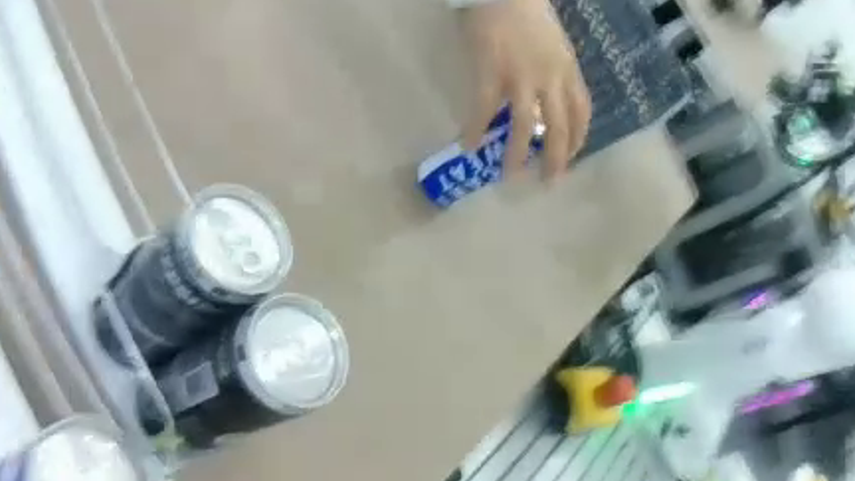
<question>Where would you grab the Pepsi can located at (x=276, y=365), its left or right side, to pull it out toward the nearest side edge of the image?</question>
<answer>Left</answer>
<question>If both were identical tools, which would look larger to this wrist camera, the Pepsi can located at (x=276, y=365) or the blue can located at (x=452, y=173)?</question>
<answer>The Pepsi can</answer>
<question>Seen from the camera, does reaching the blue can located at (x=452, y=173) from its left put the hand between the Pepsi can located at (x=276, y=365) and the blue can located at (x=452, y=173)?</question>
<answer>Yes</answer>
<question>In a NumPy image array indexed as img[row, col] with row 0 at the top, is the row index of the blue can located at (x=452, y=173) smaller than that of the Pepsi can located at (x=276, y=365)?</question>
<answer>Yes</answer>
